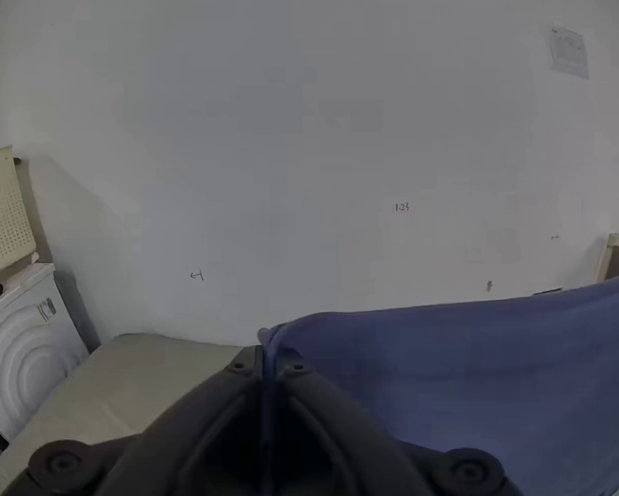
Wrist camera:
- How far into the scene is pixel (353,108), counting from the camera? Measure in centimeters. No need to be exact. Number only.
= 67
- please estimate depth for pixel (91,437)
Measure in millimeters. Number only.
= 503
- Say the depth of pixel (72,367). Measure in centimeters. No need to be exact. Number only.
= 82
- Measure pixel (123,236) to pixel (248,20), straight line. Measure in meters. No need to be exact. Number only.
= 0.78
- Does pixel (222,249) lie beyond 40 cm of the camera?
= Yes
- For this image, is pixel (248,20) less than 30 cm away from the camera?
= No
